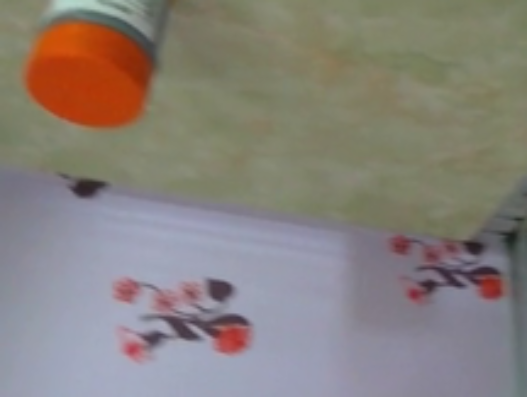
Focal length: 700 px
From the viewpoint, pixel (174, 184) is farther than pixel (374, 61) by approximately 16 centimetres.
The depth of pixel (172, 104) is 49 centimetres.
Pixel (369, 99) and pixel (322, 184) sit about 12 centimetres from each other.
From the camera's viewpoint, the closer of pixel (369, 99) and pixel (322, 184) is pixel (369, 99).
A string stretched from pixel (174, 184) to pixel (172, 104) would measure 11 centimetres.
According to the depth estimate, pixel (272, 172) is 56 centimetres from the camera.
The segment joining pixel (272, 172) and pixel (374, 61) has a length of 16 centimetres.
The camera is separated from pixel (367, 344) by 60 centimetres.
